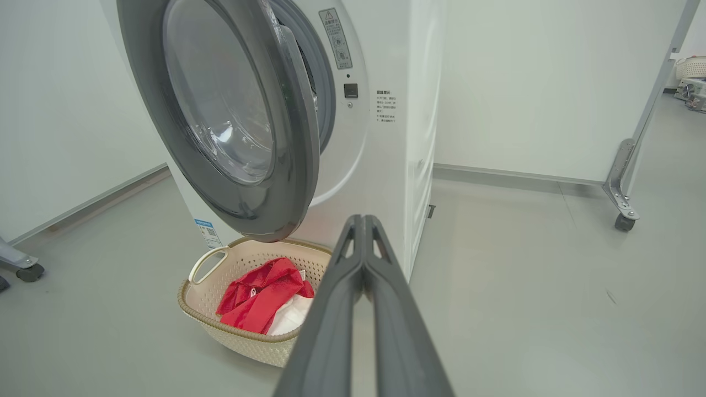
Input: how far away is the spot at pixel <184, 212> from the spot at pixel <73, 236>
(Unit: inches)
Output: Around 16.4 in.
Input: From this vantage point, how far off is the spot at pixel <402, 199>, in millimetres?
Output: Maybe 475 mm.
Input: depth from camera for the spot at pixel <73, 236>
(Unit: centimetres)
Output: Around 101.7 cm.
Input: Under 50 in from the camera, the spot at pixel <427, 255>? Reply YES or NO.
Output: YES.
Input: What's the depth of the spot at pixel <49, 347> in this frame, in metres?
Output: Roughly 0.590 m from the viewpoint.
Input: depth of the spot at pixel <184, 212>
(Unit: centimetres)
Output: It's 110.1 cm away.
